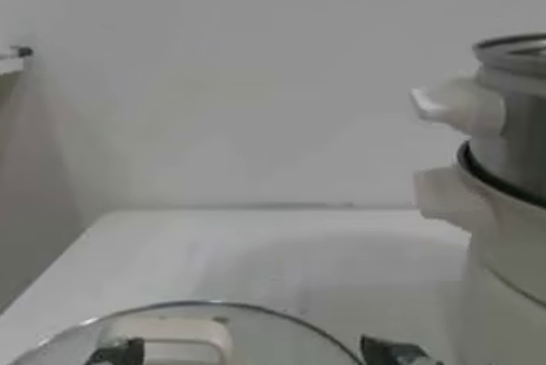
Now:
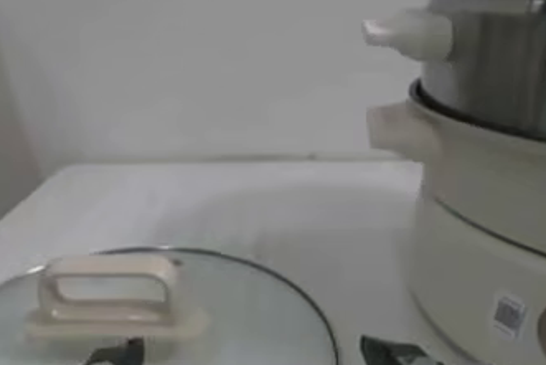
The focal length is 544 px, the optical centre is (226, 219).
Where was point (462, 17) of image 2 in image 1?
[513, 96]
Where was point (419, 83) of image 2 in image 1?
[468, 148]
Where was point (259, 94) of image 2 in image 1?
[299, 143]
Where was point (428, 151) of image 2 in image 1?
[479, 221]
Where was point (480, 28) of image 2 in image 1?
[531, 109]
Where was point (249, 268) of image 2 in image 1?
[296, 325]
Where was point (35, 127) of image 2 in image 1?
[80, 175]
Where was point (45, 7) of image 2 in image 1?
[92, 62]
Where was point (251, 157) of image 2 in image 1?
[291, 204]
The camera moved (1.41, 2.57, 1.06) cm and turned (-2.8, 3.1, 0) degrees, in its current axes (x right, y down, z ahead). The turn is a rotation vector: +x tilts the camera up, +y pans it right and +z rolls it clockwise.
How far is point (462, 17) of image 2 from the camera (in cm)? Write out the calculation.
Match in image 1: (513, 96)
Lens distortion: small
Corrected for the turn = (513, 96) rotated by (2.8, -3.1, 0) degrees = (480, 71)
Disparity in y = 71 - 17 = 54 px
Pixels from centre = 71 - 219 = -148 px
Depth = (focal length * move down - pixels from centre * move ahead) / disparity = (544 * 2.57 - (-148) * 1.06) / 54 = (1398.08 - (-156.88)) / 54 = 1554.96 / 54 = 28.8 cm
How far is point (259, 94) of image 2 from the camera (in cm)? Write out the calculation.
Match in image 1: (299, 143)
Lens distortion: small
Corrected for the turn = (299, 143) rotated by (2.8, -3.1, 0) degrees = (270, 116)
Disparity in y = 116 - 94 = 22 px
Pixels from centre = 116 - 219 = -103 px
Depth = (focal length * move down - pixels from centre * move ahead) / disparity = (544 * 2.57 - (-103) * 1.06) / 22 = (1398.08 - (-109.18)) / 22 = 1507.26 / 22 = 68.5 cm
